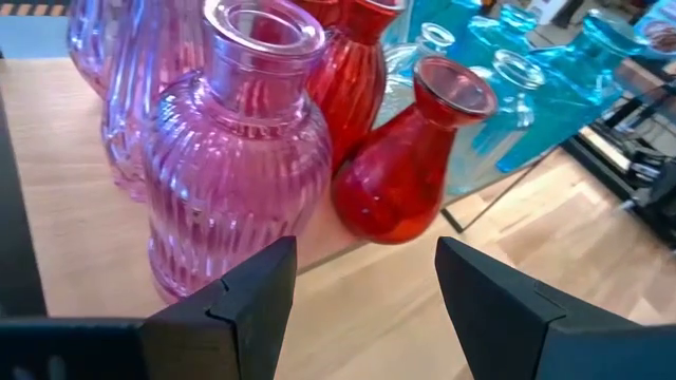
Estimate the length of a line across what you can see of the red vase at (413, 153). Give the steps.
Actual size: about 10.7 cm
Endpoints: (359, 235), (469, 70)
Size in the image = sqrt((469 - 359)^2 + (235 - 70)^2) = 198 px
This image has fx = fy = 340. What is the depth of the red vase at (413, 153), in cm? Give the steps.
Depth = focal length * actual size / size in the image = 340 * 10.7 / 198 = 18.4 cm
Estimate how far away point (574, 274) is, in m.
0.48
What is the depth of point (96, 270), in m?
0.15
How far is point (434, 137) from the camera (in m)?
0.17
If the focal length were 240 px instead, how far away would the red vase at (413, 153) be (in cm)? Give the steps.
Depth = focal length * actual size / size in the image = 240 * 10.7 / 198 = 13.0 cm
